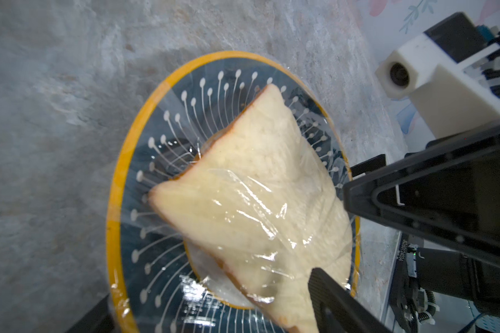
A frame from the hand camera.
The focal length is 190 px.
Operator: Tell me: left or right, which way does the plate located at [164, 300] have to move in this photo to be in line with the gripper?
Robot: right
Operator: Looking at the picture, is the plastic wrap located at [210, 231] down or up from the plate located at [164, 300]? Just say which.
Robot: up
